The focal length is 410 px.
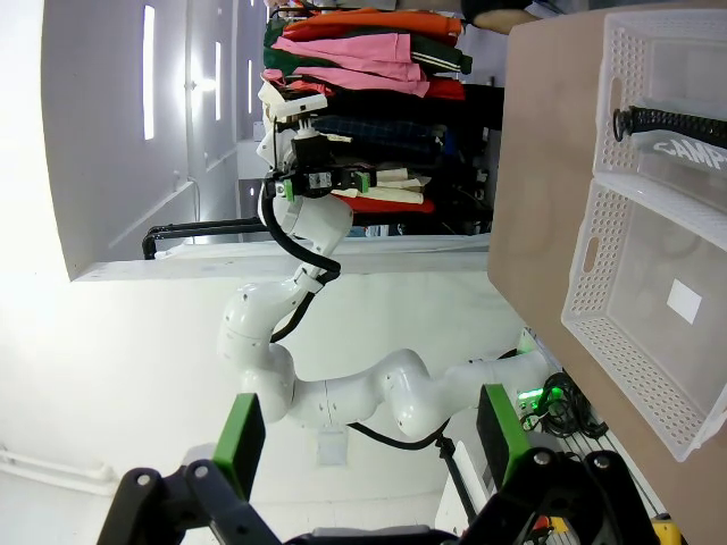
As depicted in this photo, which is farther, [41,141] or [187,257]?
[187,257]

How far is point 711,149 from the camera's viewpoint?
282mm

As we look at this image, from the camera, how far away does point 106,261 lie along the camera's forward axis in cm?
201.9

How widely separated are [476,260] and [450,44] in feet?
3.439

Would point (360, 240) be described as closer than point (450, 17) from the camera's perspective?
No

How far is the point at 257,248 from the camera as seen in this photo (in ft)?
7.116

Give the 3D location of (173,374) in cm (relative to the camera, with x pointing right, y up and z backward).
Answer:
(-96.2, -47.5, -189.4)

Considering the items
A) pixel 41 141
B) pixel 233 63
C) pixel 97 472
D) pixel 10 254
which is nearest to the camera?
pixel 41 141

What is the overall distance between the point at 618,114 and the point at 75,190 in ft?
7.124

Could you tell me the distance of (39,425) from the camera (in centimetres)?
192.5

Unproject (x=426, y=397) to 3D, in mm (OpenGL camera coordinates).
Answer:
(131, -251, -848)

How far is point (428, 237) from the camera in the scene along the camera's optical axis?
90.71 inches

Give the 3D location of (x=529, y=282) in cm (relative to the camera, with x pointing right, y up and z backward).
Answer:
(32.7, -0.5, -77.5)

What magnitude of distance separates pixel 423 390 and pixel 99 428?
7.026ft

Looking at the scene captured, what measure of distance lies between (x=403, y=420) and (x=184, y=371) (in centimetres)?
144.5

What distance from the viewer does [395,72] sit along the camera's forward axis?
1512 millimetres

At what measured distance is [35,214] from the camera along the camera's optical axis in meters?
1.477

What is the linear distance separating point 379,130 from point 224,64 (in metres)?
4.019

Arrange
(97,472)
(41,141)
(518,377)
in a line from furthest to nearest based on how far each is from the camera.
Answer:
(97,472) → (41,141) → (518,377)

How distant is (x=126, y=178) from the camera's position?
89.12 inches

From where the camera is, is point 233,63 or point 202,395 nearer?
point 202,395

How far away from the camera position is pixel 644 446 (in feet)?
1.431

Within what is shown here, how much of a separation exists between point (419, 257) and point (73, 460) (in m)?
2.570
